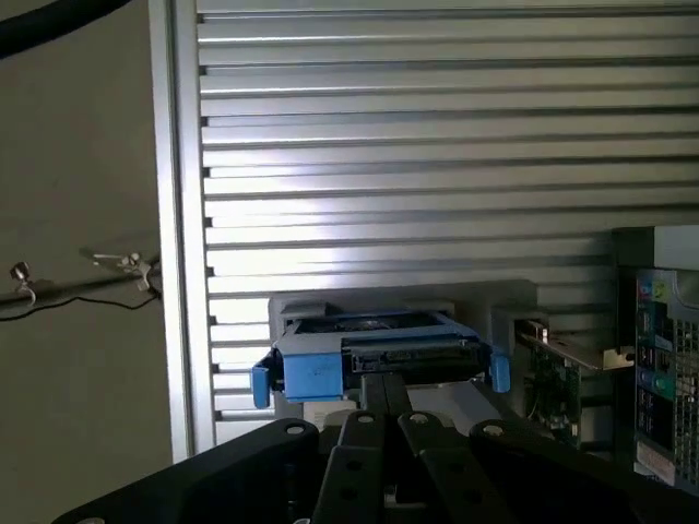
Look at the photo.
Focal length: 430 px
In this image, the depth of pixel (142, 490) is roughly 79mm.
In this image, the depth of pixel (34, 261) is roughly 1227mm.
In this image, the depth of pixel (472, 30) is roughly 343mm.
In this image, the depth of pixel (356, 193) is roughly 348mm.
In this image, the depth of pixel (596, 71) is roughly 346mm.
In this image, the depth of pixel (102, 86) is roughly 1216mm.
